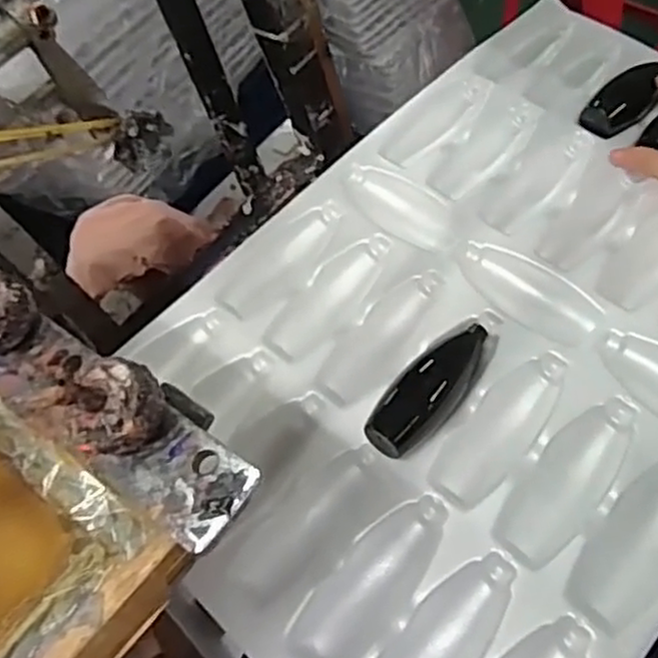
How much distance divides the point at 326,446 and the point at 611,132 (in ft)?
1.034

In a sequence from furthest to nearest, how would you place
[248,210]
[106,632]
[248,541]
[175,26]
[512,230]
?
[248,210] → [175,26] → [512,230] → [248,541] → [106,632]

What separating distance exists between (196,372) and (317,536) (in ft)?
0.460

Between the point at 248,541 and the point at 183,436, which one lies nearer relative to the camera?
the point at 183,436

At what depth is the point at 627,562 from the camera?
360 millimetres

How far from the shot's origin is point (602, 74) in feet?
1.846

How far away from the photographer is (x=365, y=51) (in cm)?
164.1

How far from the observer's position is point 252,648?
39.7 cm

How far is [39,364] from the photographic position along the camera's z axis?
0.900 feet

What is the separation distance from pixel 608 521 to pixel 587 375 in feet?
0.294

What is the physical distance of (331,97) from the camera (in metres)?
0.646

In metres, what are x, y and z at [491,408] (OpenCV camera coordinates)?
(0.102, 0.049, 0.423)

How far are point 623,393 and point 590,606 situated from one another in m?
0.124

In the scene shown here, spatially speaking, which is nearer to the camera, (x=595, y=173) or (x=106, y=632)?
(x=106, y=632)

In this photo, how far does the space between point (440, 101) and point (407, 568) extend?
1.202 ft

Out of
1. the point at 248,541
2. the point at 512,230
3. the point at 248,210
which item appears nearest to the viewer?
the point at 248,541

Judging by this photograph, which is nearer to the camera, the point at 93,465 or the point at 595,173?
the point at 93,465

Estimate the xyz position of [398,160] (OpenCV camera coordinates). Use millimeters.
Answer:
(56, -131, 540)

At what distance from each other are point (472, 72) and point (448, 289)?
216mm

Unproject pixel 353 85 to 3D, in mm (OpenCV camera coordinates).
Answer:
(69, -603, 1733)

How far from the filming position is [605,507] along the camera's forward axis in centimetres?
37.5

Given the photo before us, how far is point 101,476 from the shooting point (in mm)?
247

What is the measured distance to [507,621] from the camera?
36.5cm
